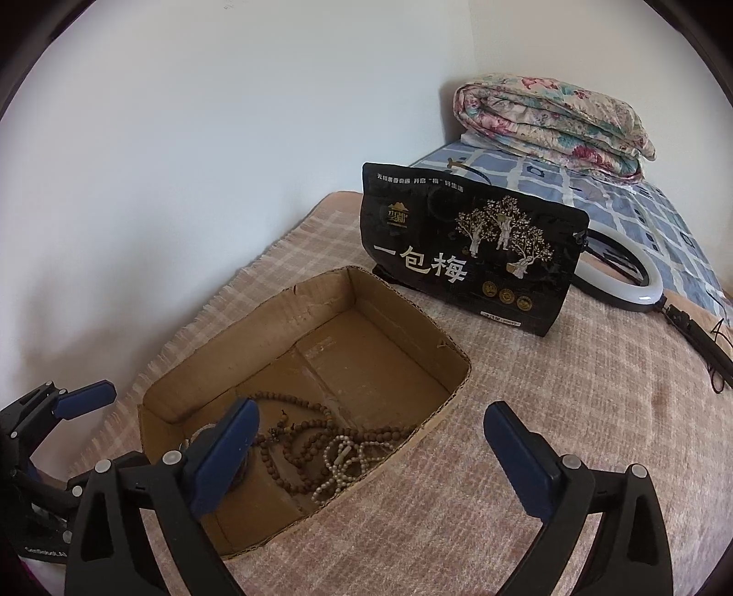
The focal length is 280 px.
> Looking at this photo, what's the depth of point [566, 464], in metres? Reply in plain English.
The estimated depth of point [566, 464] from the camera is 0.060 m.
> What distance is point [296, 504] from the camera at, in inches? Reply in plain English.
The distance between the lens and point [296, 504] is 7.2 in.
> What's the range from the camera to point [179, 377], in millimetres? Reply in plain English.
Point [179, 377] lies at roughly 221 mm from the camera.
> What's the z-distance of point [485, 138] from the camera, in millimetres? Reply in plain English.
Measured from the camera, point [485, 138] is 777 mm away.
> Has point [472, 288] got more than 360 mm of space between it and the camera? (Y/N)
N.
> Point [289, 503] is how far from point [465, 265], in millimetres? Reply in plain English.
The straight-line distance between point [465, 265] and point [289, 503] is 275 mm.
